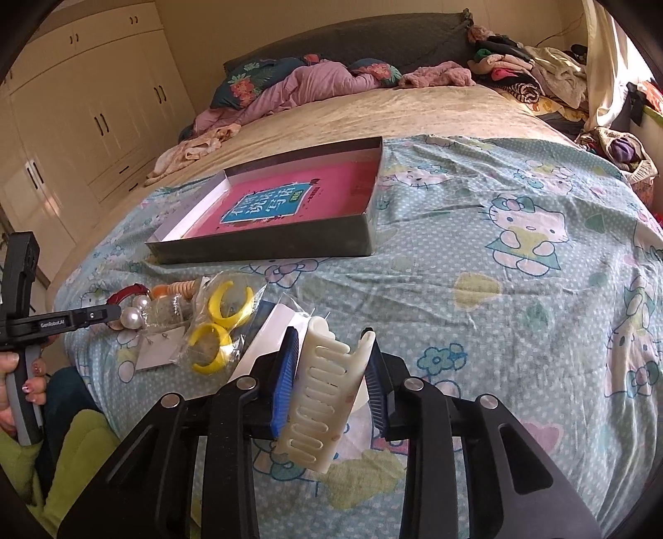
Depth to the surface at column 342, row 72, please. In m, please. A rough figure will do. Approx. 1.14 m.
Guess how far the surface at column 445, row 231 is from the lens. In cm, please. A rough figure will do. Approx. 20 cm.
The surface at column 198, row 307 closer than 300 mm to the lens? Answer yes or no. Yes.
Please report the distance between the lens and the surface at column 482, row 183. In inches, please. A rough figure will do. Approx. 10 in.
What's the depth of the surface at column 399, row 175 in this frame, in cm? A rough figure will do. Approx. 30 cm.
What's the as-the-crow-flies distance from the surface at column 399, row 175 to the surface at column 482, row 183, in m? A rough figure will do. Approx. 0.11 m.
